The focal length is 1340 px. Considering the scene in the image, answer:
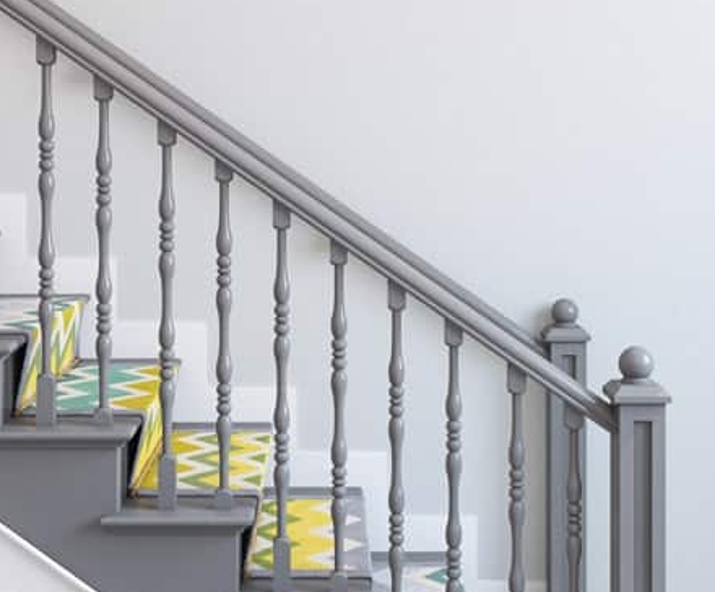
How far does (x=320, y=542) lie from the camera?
2.91 meters

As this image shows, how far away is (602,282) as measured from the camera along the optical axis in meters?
3.51

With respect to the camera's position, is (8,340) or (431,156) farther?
(431,156)

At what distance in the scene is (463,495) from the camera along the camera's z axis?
356 centimetres

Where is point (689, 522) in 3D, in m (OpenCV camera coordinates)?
(0.88, 0.60, 3.56)

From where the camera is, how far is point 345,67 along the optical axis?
3467 mm

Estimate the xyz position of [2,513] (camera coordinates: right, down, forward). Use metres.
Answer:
(-0.68, 0.41, 2.55)

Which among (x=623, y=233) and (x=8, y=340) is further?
(x=623, y=233)

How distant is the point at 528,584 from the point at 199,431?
980 millimetres

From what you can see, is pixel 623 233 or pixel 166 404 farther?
pixel 623 233

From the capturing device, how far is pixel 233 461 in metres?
3.03

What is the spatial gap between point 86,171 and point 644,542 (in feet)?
5.75

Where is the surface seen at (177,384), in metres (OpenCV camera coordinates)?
(-0.47, 0.23, 3.49)

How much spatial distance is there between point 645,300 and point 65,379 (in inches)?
59.2

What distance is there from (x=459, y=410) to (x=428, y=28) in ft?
4.20

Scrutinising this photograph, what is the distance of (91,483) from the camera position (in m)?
2.55

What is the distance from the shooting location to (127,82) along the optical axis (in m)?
2.51

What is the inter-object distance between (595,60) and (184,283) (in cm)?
122

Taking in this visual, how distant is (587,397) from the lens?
257cm

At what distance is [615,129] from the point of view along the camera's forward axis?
3.48 meters

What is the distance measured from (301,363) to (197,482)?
0.79m
